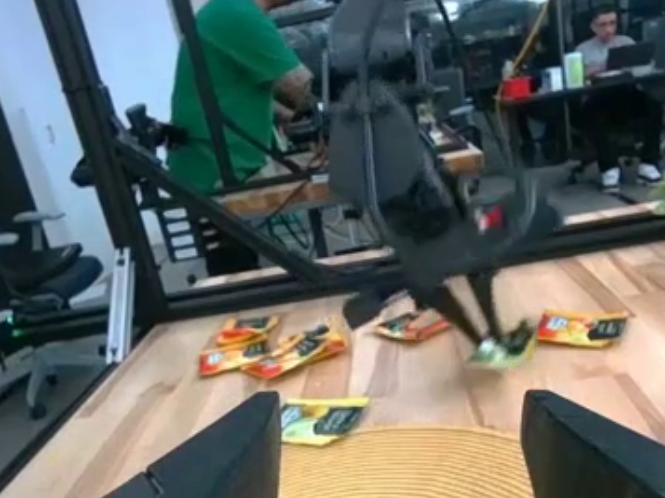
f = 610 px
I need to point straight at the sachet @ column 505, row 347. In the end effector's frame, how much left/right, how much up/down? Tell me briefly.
Go 0.113 m right and 0.138 m down.
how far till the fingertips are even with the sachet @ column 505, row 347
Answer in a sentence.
The remaining forward travel before the fingers are even with the sachet @ column 505, row 347 is 0.364 m.
